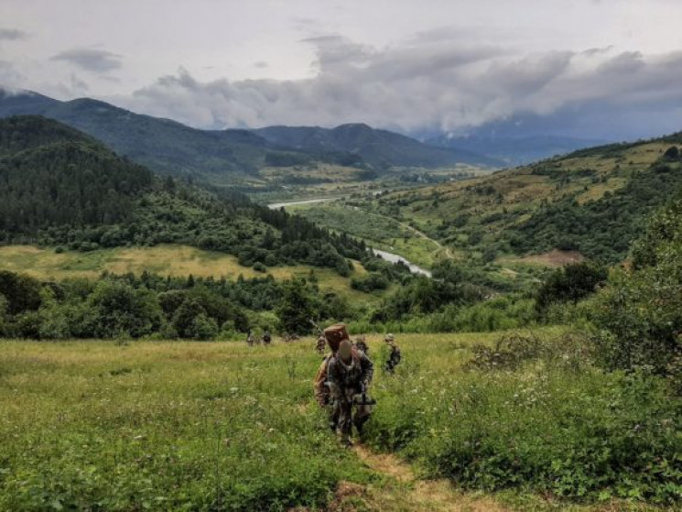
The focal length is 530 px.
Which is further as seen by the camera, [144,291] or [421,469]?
[144,291]

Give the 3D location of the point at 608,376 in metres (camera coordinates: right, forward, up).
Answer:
(6.36, 12.72, -2.88)

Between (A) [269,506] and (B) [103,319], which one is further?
(B) [103,319]

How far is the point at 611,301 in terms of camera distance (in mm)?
14812

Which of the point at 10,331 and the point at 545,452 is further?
the point at 10,331

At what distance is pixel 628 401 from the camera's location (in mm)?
10953

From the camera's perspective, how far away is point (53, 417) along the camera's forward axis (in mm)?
13945

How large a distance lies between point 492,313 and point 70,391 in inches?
1256

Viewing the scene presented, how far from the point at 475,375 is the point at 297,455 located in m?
7.45

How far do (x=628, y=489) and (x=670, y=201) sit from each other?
5134 centimetres

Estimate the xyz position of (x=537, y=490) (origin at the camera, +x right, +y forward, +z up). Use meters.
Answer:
(3.45, 9.38, -4.11)

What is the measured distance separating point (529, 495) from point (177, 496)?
5880mm

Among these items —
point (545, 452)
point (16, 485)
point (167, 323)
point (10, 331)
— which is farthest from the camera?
point (167, 323)

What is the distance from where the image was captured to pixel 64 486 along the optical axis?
804 centimetres

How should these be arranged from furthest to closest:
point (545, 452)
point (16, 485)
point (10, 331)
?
point (10, 331) > point (545, 452) > point (16, 485)

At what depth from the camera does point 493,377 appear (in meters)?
15.1

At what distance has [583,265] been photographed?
44312 mm

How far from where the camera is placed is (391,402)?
1372 cm

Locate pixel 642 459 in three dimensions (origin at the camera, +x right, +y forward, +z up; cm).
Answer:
(528, 937, -356)

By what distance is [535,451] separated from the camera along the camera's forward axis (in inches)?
395

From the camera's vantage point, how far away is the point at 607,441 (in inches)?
385

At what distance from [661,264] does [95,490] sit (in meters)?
15.8

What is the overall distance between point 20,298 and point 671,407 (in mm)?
56501
